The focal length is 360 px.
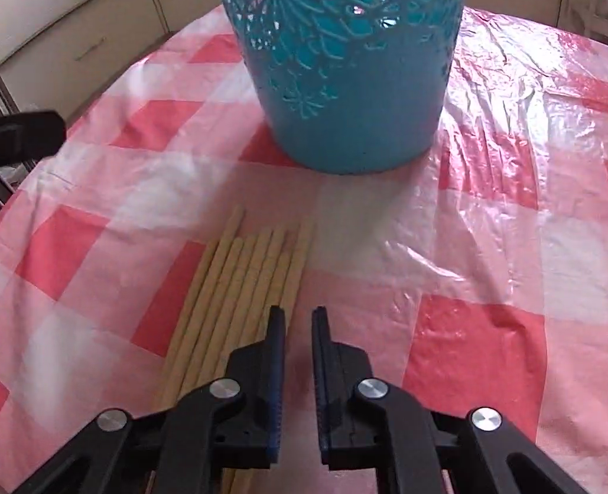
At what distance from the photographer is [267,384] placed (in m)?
0.084

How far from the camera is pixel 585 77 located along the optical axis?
0.210m

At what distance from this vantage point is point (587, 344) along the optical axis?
0.110 metres

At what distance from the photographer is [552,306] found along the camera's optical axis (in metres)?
0.123

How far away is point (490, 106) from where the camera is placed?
0.654 feet

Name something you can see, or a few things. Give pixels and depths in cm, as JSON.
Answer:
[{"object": "chopsticks", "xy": [240, 272], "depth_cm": 15.3}, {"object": "blue basket", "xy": [334, 11], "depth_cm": 10.6}]

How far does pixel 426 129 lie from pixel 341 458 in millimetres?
153

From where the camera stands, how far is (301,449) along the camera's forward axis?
0.110m

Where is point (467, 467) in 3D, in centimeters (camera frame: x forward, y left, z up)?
(6.1, -3.4, -4.7)

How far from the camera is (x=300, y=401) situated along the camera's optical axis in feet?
0.394

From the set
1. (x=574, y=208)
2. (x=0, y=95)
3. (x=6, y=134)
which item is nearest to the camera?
(x=6, y=134)

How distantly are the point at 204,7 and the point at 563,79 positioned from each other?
4.499ft

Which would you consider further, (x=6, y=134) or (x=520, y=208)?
(x=520, y=208)

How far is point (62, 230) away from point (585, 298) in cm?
27.6

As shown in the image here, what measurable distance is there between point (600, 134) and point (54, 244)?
0.354 m

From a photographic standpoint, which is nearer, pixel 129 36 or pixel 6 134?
pixel 6 134

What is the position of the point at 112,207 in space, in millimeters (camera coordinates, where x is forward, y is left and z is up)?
(190, 112, 22)

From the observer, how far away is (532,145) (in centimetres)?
17.6
